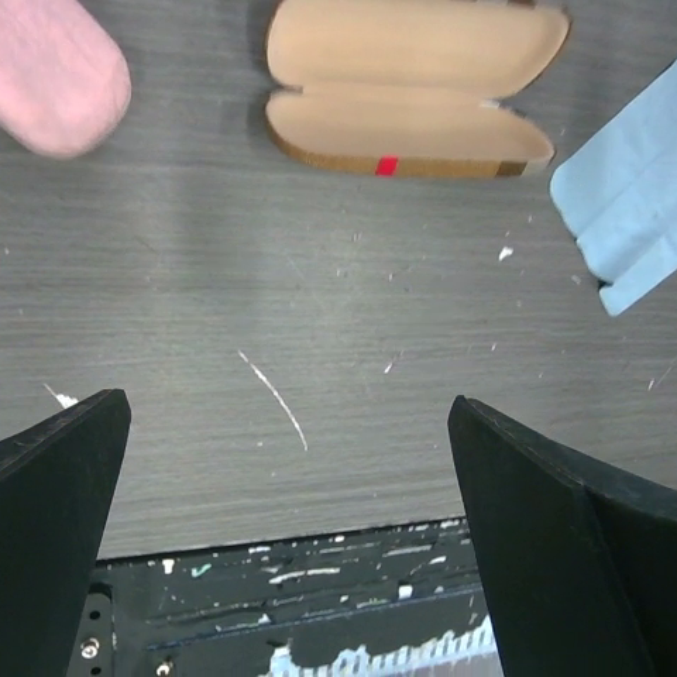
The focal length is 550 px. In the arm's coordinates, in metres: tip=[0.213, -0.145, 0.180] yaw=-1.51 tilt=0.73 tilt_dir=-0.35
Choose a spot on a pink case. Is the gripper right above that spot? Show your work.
Pink case: at (35, 62)
Going straight down, the gripper lands at: (190, 306)
Offset right in the picture ≈ -0.065 m
Offset up in the picture ≈ 0.108 m
Picture right, in the arm's axes = (cos(yaw), sin(yaw)) = (cos(-1.51), sin(-1.51)) = (0.061, -0.998)
Picture up, in the arm's axes = (-sin(yaw), cos(yaw)) = (0.998, 0.061)
Move = offset right × picture right + offset up × picture up = -0.065 × (0.061, -0.998) + 0.108 × (0.998, 0.061) = (0.104, 0.071) m
New position = tip + move = (0.213, -0.145) + (0.104, 0.071) = (0.317, -0.074) m
Distance to move = √(0.104² + 0.071²) = 0.126 m
Lined up (within 0.02 m)? 0.126 ≥ 0.02, so no
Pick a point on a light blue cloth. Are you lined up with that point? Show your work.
Light blue cloth: at (643, 196)
Going straight down, the gripper lands at: (190, 306)
Offset right in the picture ≈ 0.313 m
Offset up in the picture ≈ 0.064 m
Picture right, in the arm's axes = (cos(yaw), sin(yaw)) = (cos(-1.51), sin(-1.51)) = (0.061, -0.998)
Picture up, in the arm's axes = (-sin(yaw), cos(yaw)) = (0.998, 0.061)
Move = offset right × picture right + offset up × picture up = 0.313 × (0.061, -0.998) + 0.064 × (0.998, 0.061) = (0.083, -0.308) m
New position = tip + move = (0.213, -0.145) + (0.083, -0.308) = (0.296, -0.453) m
Distance to move = √(0.083² + (-0.308)²) = 0.319 m
Lined up (within 0.02 m)? 0.319 ≥ 0.02, so no
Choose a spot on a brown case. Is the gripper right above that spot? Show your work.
Brown case: at (394, 83)
Going straight down, the gripper lands at: (190, 306)
Offset right in the picture ≈ 0.115 m
Offset up in the picture ≈ 0.120 m
Picture right, in the arm's axes = (cos(yaw), sin(yaw)) = (cos(-1.51), sin(-1.51)) = (0.061, -0.998)
Picture up, in the arm's axes = (-sin(yaw), cos(yaw)) = (0.998, 0.061)
Move = offset right × picture right + offset up × picture up = 0.115 × (0.061, -0.998) + 0.120 × (0.998, 0.061) = (0.127, -0.107) m
New position = tip + move = (0.213, -0.145) + (0.127, -0.107) = (0.340, -0.252) m
Distance to move = √(0.127² + (-0.107)²) = 0.166 m
Lined up (within 0.02 m)? 0.166 ≥ 0.02, so no
